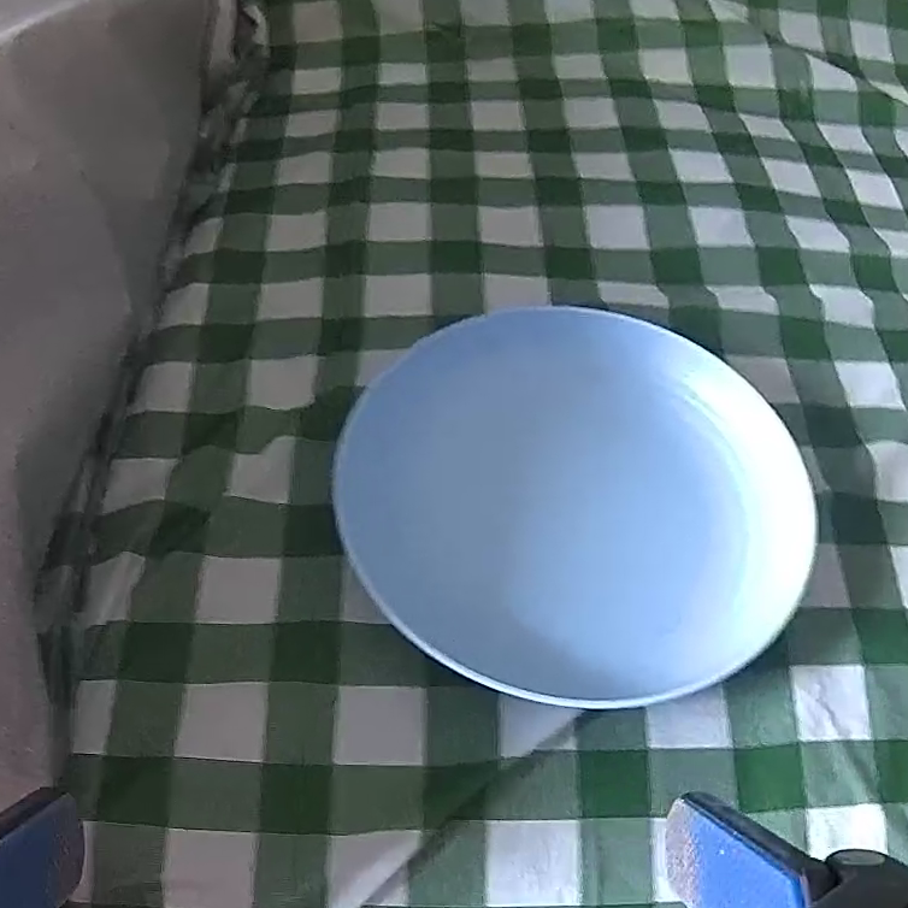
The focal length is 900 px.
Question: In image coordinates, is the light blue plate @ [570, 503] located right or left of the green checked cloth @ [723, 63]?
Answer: left

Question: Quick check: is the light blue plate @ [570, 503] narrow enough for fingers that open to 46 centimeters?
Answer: yes

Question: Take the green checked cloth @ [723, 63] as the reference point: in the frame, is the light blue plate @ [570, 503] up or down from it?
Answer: down

